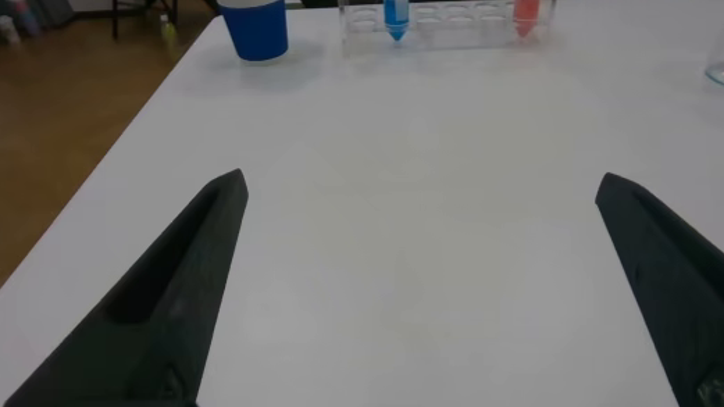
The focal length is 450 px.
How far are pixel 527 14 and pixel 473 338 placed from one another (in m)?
0.397

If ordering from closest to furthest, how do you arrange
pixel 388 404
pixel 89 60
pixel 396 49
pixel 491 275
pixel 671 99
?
pixel 388 404
pixel 491 275
pixel 671 99
pixel 396 49
pixel 89 60

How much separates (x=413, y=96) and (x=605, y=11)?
1.103ft

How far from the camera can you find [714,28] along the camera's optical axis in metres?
0.515

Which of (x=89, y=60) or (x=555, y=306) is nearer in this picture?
(x=555, y=306)

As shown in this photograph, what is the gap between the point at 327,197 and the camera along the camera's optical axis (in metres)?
0.339

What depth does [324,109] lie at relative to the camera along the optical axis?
0.436 m

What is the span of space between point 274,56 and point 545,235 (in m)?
0.368

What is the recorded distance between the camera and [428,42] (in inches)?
20.77

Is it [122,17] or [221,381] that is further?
[122,17]

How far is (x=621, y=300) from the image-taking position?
0.252m

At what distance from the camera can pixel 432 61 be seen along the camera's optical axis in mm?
496

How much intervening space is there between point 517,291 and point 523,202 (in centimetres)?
8.2

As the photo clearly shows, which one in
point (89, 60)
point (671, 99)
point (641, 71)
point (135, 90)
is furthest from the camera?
point (89, 60)

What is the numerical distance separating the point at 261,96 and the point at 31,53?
2717 millimetres

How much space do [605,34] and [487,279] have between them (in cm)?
42.0

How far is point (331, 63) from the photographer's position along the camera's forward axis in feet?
1.668

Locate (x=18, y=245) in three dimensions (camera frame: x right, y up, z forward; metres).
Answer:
(-1.021, -0.124, 1.384)

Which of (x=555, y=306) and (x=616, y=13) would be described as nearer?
(x=555, y=306)

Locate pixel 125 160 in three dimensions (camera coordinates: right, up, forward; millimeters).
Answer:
(-202, 37, 395)

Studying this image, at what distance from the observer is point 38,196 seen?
155.4cm

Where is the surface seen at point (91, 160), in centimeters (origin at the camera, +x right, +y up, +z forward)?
(-99.3, 15.8, 169.7)

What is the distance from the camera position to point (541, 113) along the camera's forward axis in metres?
0.405
